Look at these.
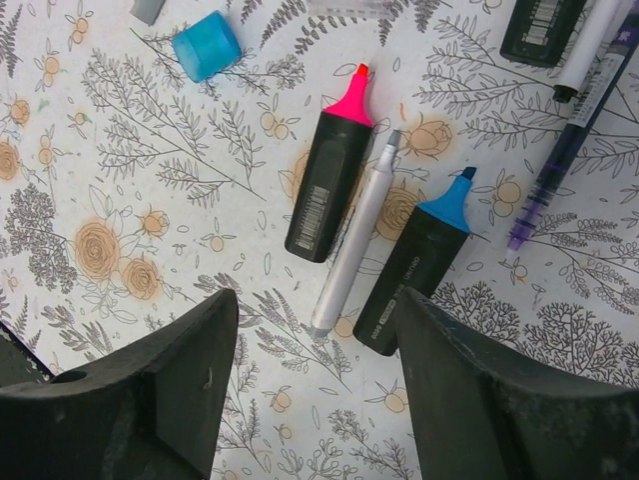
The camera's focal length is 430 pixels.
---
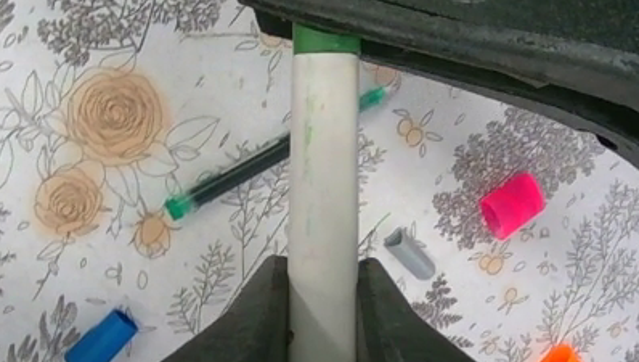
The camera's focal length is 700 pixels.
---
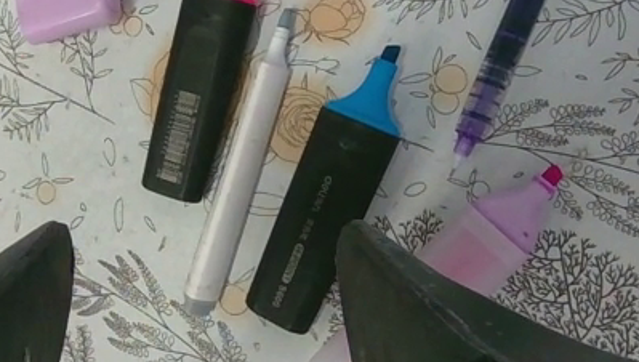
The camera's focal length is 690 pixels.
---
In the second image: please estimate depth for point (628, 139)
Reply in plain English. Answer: The depth is 136mm.
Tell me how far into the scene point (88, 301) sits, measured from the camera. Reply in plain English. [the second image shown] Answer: It's 308mm away.
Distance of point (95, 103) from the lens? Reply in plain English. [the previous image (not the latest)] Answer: It's about 290mm away.
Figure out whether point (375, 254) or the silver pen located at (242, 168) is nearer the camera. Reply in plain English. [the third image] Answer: Should be point (375, 254).
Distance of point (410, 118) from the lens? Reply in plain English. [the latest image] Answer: Maybe 237mm.
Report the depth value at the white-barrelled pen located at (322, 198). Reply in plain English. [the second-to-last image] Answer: About 129mm.
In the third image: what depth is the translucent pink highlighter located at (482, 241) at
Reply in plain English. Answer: Depth: 216mm.
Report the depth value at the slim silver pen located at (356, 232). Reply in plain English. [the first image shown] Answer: That's 215mm.
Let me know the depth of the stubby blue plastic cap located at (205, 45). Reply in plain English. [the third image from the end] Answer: Its depth is about 233mm.
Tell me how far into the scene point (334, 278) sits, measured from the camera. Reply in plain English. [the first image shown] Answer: It's 221mm away.
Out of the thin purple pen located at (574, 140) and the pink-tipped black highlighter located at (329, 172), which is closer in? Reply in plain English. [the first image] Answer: The nearer one is the thin purple pen.
